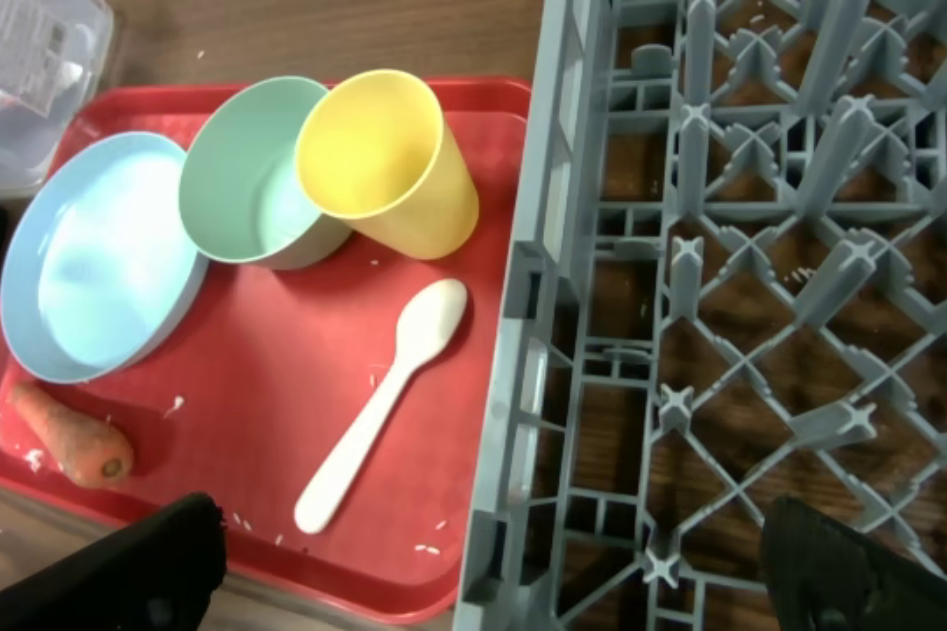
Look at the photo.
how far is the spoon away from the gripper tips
8.9 in.
